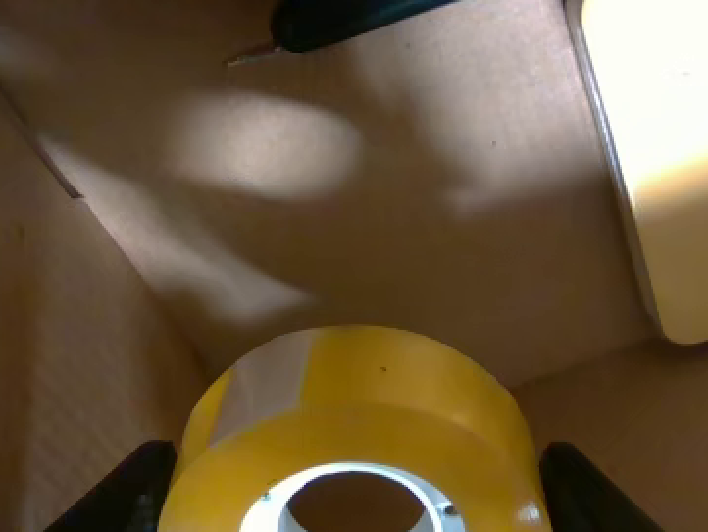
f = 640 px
### Which object has the greater depth, the spot at pixel x=497, y=454 or the spot at pixel x=542, y=116?
spot at pixel x=542, y=116

### does the camera sit more than 20 cm from the spot at pixel x=459, y=466
(Y/N)
N

### The spot at pixel x=630, y=525 is how far from the camera (centimeters)? Just the number.
6.8

